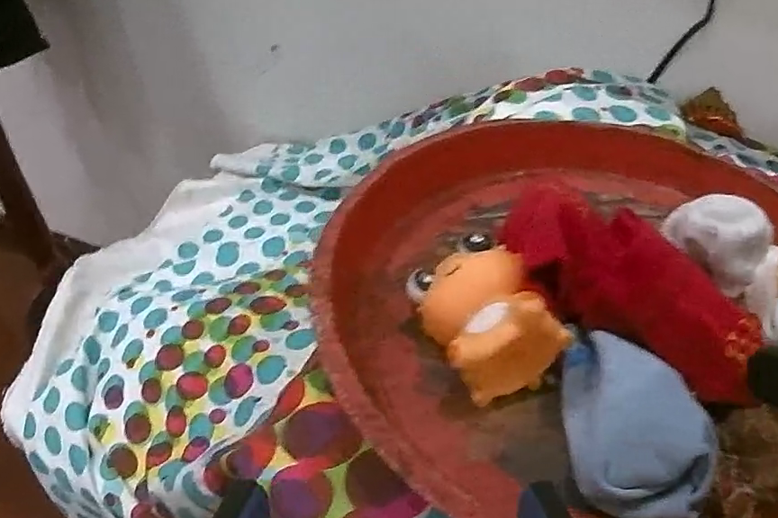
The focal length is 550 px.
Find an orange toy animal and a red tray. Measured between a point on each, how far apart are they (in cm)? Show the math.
Orange toy animal: at (498, 332), depth ≈ 20.9 cm
Red tray: at (468, 458), depth ≈ 22.1 cm
Gap in the image plane ≈ 5.2 cm
Depth gap = 22.1 − 20.9 = 1.2 cm
Straight-line distance = √(gap in the image plane² + depth gap²) = √(5.2² + 1.2²) = 5.3 cm
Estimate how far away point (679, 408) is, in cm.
18.3
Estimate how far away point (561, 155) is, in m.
0.364
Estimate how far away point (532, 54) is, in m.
0.493
